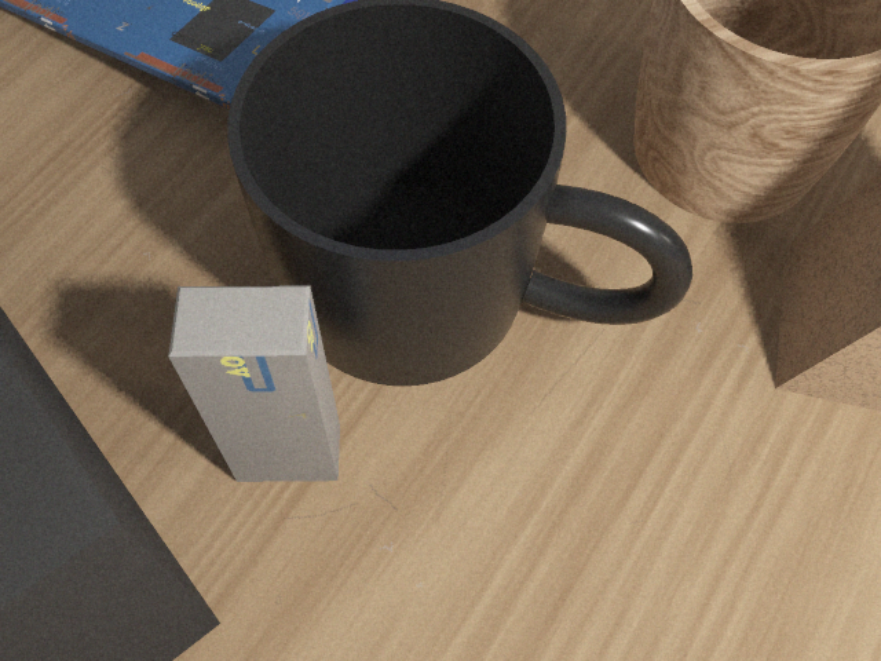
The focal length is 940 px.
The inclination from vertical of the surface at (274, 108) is 1 degree.
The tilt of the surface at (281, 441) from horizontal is 90 degrees.
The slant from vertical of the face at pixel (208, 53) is 81 degrees.
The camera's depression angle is 62 degrees.
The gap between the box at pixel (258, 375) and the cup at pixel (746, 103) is 12.4 cm.
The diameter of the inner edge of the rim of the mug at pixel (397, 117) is 7.5 cm.
